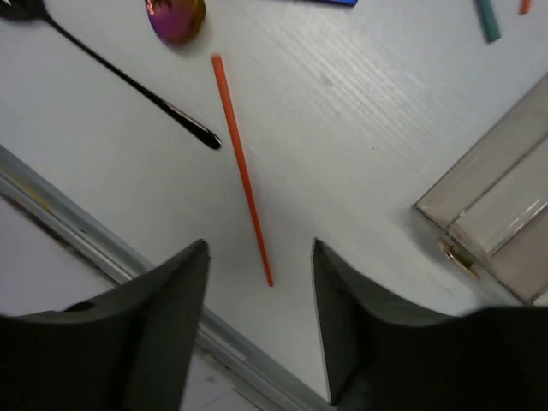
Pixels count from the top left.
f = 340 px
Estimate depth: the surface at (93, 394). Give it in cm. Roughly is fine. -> 6 cm.
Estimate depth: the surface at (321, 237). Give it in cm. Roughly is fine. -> 28 cm.
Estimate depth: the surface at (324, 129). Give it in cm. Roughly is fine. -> 25 cm.
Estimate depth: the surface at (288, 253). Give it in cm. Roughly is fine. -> 28 cm.
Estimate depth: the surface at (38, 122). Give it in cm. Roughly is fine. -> 26 cm.
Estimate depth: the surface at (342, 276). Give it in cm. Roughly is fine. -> 10 cm.
